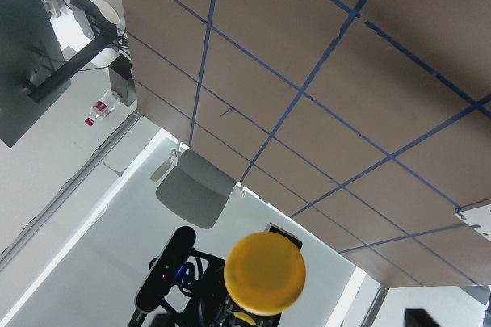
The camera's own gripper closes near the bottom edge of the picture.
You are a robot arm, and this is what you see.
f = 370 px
My fingers vs the yellow button near (264,266): how far apart, left to right?
Answer:
It's 10 millimetres to the left.
To have my jaws aim straight at the yellow button near (264,266), which way in my camera view: up or down?
Answer:
Up, toward the yellow button near (264,266).
how far is the yellow button near (264,266) in front of gripper along the direction its pointing
Answer:
26 millimetres or so.
